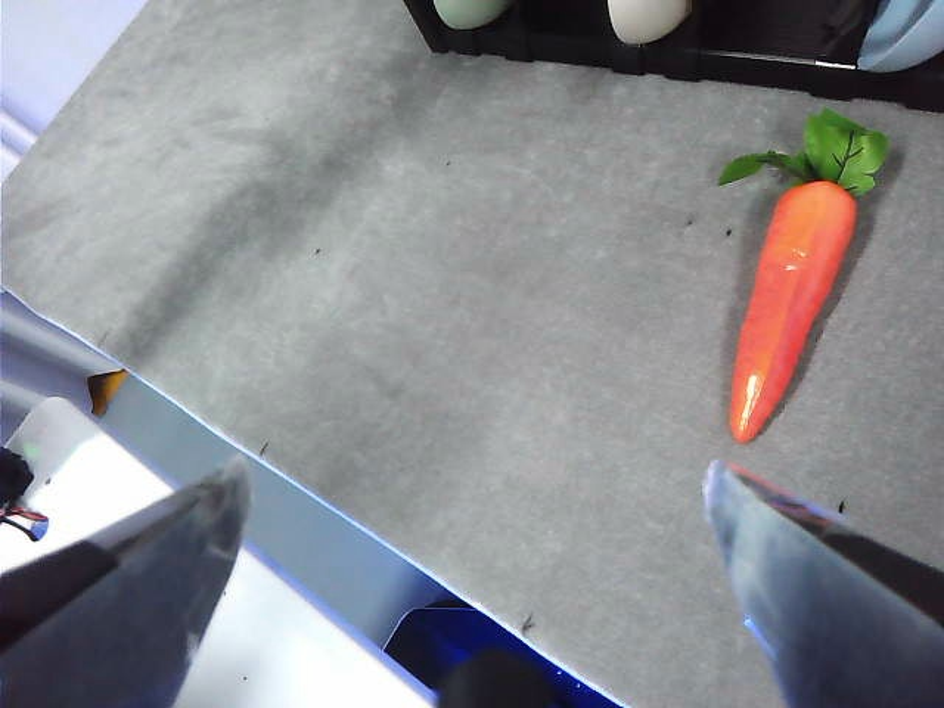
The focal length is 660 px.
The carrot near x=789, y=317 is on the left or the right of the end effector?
Right

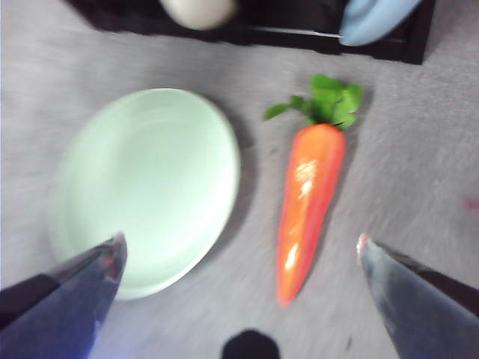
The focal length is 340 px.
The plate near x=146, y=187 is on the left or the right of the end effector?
Left

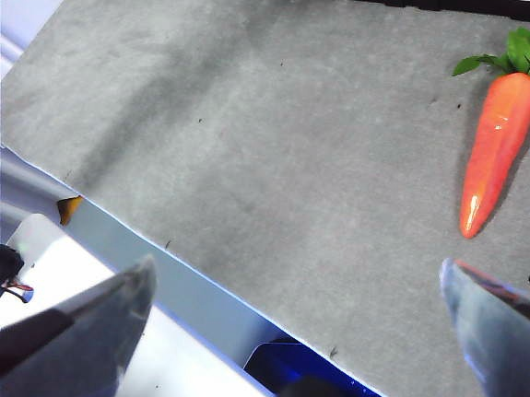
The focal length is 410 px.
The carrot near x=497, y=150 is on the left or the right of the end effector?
Right

